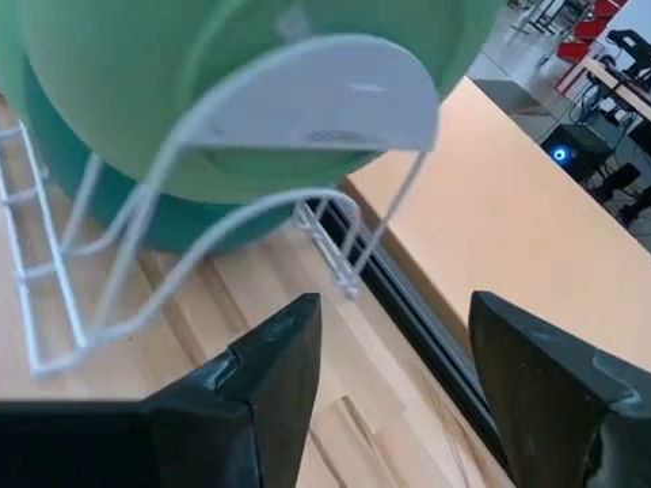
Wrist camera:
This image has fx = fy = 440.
Question: How far is point <639, 292> from me, looking through this camera?
Answer: 30.2 inches

Question: Would you say point <636, 208> or point <497, 323> is farther from the camera?
Answer: Point <636, 208>

Question: Who's closer to the camera, point <495, 452> or point <501, 422>?
Answer: Point <501, 422>

Question: please estimate depth for point <151, 321>
Answer: 13.1 inches

Question: Checking: how far is point <50, 189> from my camera right now?
Answer: 14.5 inches

Question: Could you work out the distance between point <501, 422> and point <50, 189>?
Answer: 15.3 inches

